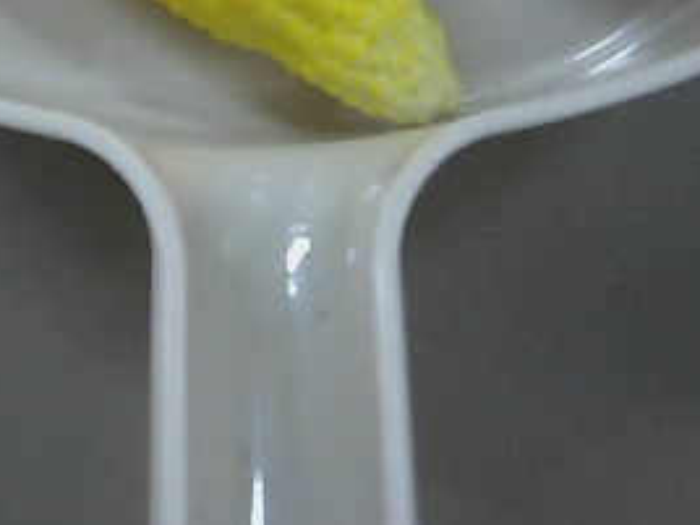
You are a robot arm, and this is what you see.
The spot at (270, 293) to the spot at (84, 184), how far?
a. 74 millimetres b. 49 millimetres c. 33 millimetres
a. 74 millimetres
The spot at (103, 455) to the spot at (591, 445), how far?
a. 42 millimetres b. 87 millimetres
b. 87 millimetres
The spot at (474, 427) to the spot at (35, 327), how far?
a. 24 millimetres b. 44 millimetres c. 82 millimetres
c. 82 millimetres
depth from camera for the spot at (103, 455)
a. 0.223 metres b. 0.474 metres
a. 0.223 metres
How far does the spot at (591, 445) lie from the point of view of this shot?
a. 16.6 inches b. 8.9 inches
b. 8.9 inches
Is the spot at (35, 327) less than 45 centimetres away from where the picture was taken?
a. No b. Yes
b. Yes
